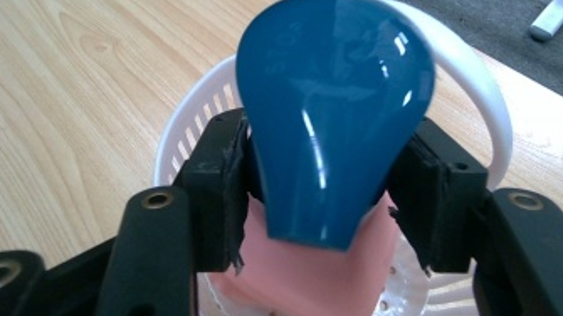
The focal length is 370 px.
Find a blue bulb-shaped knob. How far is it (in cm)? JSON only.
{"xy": [336, 63], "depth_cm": 7.5}
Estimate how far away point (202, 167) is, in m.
0.075
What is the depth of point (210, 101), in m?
0.154
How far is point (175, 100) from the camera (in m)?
0.261
